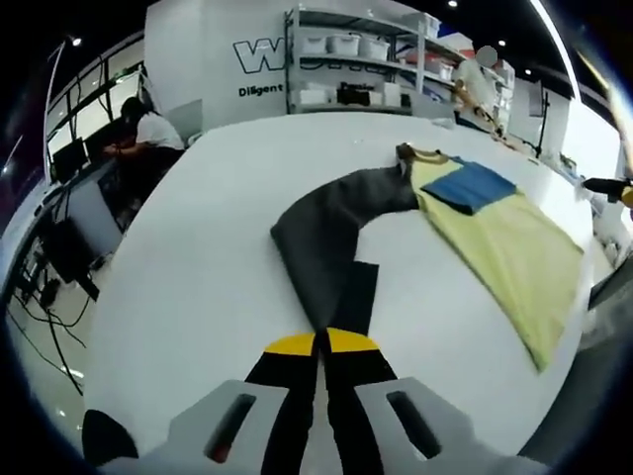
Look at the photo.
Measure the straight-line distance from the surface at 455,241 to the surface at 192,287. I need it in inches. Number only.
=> 10.5
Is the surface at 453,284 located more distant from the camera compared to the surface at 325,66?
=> no
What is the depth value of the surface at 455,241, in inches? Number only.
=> 7.7
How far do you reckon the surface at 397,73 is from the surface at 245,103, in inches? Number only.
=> 85.0
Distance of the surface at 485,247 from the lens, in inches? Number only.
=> 7.4
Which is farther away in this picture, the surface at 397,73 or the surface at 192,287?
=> surface at 397,73
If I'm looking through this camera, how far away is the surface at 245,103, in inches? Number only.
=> 79.2
